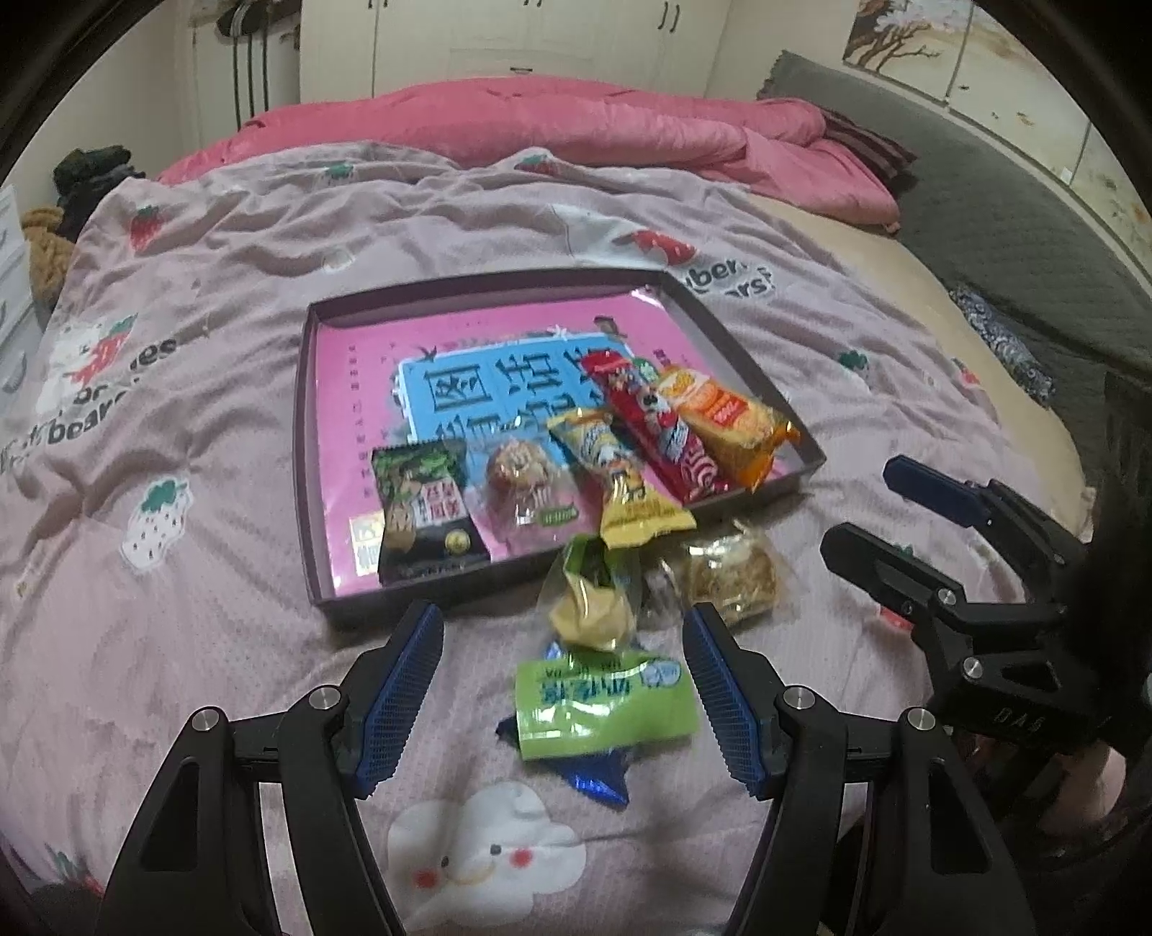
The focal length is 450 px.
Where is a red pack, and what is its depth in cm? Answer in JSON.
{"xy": [674, 450], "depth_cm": 24.2}
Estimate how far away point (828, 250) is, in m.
0.49
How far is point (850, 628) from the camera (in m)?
0.22
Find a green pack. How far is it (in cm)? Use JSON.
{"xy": [585, 700], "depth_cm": 16.5}
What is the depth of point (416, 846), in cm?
13.2
